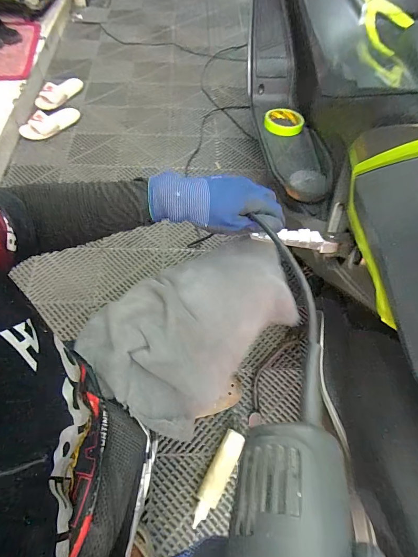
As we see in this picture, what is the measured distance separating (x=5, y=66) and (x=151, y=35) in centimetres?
77.9

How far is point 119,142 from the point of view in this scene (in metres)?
1.241

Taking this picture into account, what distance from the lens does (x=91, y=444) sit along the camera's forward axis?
0.333 meters

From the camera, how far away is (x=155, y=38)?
165.0 cm

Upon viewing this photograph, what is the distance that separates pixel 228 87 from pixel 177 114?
32.5cm

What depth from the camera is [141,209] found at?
39.6cm

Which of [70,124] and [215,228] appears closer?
[215,228]

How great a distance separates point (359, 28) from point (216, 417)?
906 mm

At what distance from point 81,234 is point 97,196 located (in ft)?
0.191

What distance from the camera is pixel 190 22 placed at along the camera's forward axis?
5.526ft

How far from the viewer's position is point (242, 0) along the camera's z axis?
1692 mm

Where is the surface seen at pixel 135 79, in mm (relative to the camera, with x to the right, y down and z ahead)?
(-350, -939, 1487)

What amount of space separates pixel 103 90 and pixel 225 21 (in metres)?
0.795

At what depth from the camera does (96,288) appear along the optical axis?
0.912 metres

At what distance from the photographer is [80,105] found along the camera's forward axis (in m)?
1.289

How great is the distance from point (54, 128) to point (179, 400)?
1203 mm

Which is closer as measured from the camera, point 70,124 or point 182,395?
point 182,395

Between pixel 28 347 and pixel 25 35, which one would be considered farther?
pixel 25 35

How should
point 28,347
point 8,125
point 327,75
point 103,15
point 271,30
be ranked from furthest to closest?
1. point 103,15
2. point 8,125
3. point 271,30
4. point 327,75
5. point 28,347

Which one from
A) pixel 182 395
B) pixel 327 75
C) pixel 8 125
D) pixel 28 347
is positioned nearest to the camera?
pixel 28 347

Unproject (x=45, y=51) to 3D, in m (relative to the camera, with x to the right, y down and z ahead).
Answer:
(-0.779, -1.077, 1.481)

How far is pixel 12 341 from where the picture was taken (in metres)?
0.234

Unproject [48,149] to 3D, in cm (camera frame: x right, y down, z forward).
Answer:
(-62.4, -49.9, 119.8)
